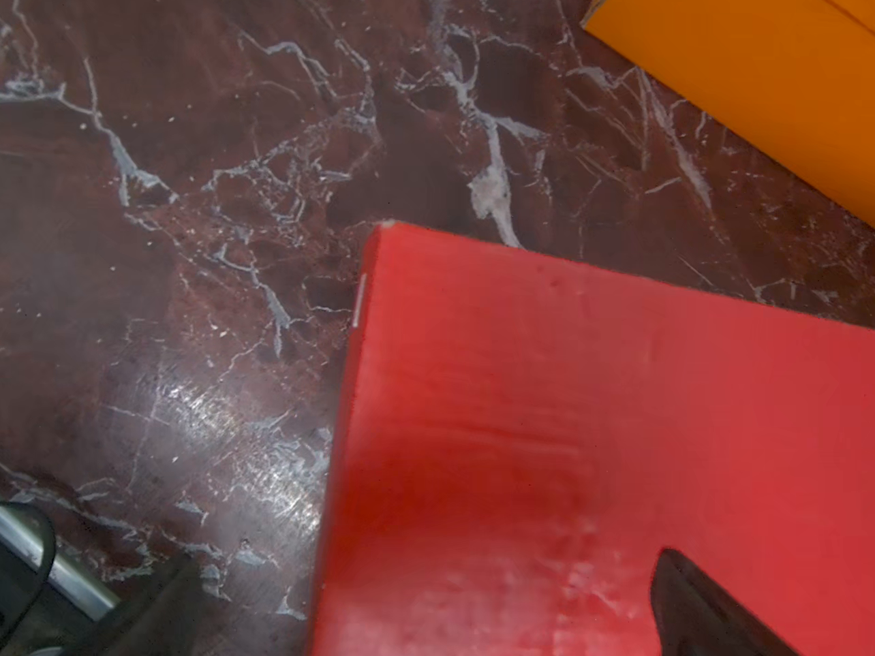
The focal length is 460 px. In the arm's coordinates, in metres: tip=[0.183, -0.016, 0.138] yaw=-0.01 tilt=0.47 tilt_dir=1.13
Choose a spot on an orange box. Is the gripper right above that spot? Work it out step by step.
Orange box: at (872, 35)
Going straight down, the gripper lands at: (369, 409)
Gap right in the picture ≈ 0.179 m
Gap up in the picture ≈ 0.140 m
Picture right, in the arm's axes = (cos(yaw), sin(yaw)) = (cos(-0.01), sin(-0.01)) = (1.000, -0.010)
Picture up, in the arm's axes = (-sin(yaw), cos(yaw)) = (0.010, 1.000)
Move = gap right * picture right + gap up * picture up = 0.179 * (1.000, -0.010) + 0.140 * (0.010, 1.000) = (0.180, 0.138) m
Goal = tip + move = (0.183, -0.016) + (0.180, 0.138) = (0.363, 0.122) m
Length of the move = sqrt(0.180^2 + 0.138^2) = 0.227 m
Lined up (within 0.02 m)? 0.227 >= 0.02, so no
